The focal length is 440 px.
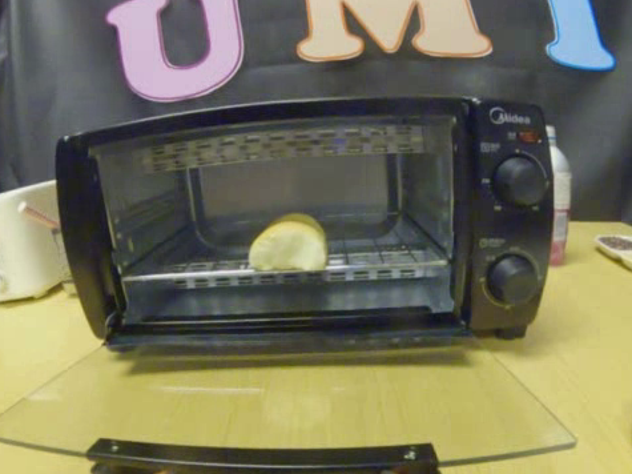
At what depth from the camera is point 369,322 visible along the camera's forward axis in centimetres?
30.4

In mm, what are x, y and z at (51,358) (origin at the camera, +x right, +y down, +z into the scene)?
(-238, 115, 324)

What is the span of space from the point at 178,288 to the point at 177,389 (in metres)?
0.10

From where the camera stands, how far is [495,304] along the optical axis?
29.0cm

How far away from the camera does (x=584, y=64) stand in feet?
2.28

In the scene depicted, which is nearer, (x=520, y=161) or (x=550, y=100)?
(x=520, y=161)

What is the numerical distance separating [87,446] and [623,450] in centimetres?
32.4

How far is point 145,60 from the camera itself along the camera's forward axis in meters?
0.76

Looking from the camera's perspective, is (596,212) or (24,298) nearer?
(24,298)

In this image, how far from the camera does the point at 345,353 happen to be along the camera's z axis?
31.1cm

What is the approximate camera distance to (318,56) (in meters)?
0.73

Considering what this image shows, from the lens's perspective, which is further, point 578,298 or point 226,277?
point 578,298

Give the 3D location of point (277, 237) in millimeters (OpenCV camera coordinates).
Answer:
(-26, 0, 293)

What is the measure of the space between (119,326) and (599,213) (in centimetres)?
89.6

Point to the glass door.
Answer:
(281,409)

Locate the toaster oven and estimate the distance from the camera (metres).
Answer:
[504, 232], 0.277 metres

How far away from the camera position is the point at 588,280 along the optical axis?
1.502ft

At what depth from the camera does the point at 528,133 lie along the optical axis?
0.848 feet

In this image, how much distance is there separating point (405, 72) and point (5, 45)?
897 millimetres
